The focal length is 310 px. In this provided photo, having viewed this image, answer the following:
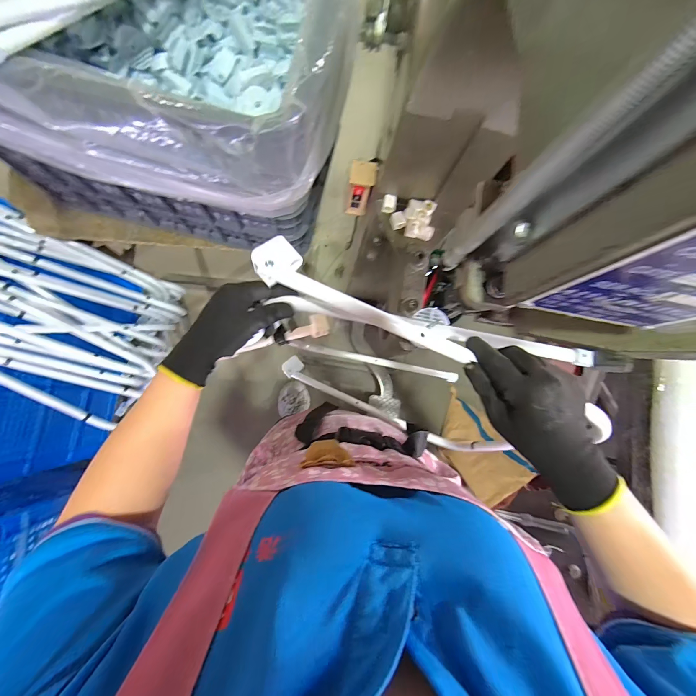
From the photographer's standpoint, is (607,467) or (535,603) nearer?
(535,603)

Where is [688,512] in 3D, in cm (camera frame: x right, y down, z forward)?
(60.9, 29.5, 55.9)

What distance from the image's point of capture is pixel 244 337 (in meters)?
0.365

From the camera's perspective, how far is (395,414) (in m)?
1.222

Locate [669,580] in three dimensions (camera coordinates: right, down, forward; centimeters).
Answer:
(26.8, 19.4, 26.1)

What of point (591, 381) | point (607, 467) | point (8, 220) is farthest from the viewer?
point (591, 381)

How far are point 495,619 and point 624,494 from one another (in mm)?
214

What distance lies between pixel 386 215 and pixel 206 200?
31.9cm

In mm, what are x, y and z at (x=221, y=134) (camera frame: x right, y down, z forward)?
(-147, -247, 362)

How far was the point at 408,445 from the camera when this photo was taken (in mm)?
405

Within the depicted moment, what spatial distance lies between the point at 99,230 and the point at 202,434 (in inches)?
34.00

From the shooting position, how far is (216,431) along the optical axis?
1325 mm

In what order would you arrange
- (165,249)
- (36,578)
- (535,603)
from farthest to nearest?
(165,249), (36,578), (535,603)

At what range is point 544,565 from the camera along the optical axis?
20.4 centimetres

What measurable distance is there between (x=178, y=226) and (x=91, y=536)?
0.658m

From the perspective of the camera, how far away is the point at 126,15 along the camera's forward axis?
1.631ft

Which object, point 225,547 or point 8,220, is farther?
point 8,220

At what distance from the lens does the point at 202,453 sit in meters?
1.296

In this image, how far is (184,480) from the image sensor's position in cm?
125.6

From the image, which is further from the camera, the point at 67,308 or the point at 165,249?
the point at 165,249

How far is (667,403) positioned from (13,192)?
4.755 ft

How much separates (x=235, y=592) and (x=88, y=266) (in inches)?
36.45

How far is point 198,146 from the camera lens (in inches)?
15.28
